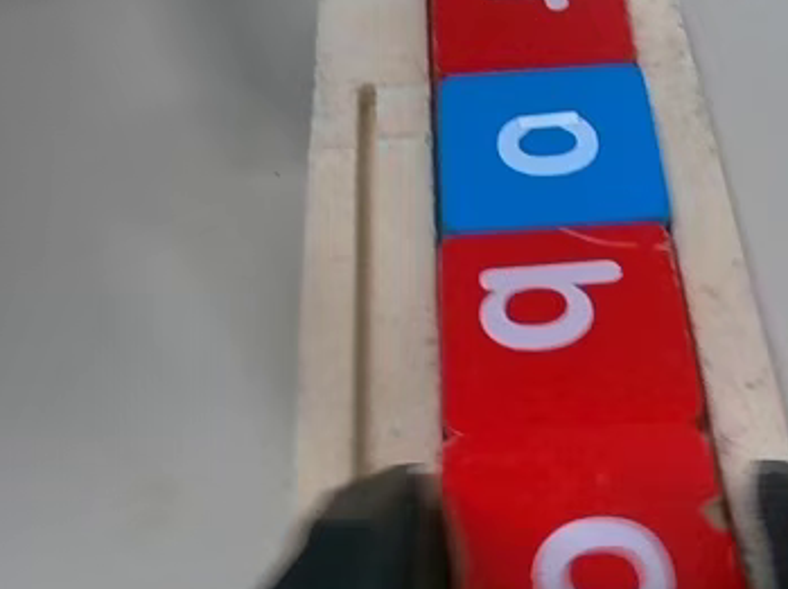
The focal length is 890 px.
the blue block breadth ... 3.1 centimetres
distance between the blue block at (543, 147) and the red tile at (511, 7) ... 3.1 centimetres
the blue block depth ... 12.7 centimetres
